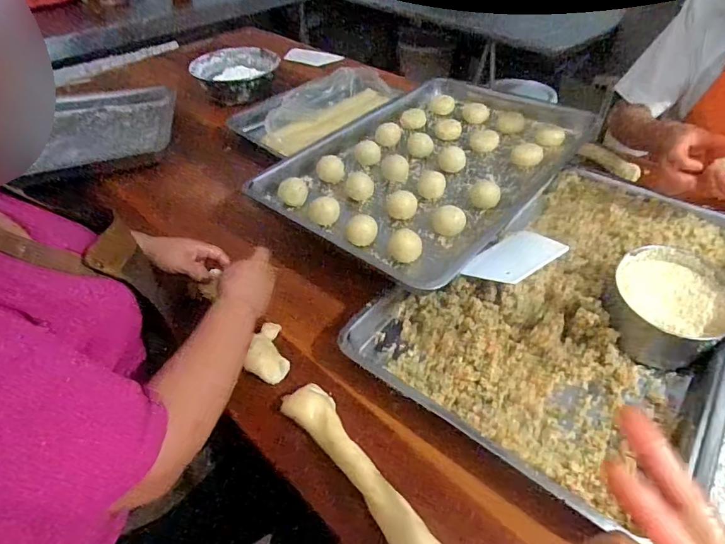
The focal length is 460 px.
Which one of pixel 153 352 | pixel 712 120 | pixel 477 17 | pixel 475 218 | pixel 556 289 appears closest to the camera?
pixel 153 352

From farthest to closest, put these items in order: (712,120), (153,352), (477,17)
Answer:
(477,17) > (712,120) > (153,352)

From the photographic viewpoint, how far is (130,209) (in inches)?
30.41

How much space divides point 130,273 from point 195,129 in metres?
0.601

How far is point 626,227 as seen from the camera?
71.8cm

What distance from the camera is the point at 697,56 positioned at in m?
0.807

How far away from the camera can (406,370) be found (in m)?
0.585

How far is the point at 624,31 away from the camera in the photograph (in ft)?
5.062

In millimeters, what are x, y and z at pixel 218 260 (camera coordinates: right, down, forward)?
(-216, -16, 690)

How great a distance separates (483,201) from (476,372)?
29.8 centimetres

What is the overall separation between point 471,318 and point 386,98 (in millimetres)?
698

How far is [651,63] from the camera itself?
0.868 meters

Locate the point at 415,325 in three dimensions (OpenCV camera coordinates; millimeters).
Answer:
(74, 74, 644)

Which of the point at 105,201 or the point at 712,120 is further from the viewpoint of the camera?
the point at 712,120

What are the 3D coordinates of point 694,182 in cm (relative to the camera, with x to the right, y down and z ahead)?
(48.7, -13.2, 67.9)

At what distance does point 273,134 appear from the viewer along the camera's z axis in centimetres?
94.9

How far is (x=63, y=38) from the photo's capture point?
1449 millimetres

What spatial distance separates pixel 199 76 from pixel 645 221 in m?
0.998

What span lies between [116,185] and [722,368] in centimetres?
91.7

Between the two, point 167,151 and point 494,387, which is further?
point 167,151

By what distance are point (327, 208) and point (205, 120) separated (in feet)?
1.690

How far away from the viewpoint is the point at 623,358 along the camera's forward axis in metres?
0.581

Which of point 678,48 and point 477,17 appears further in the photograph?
point 477,17
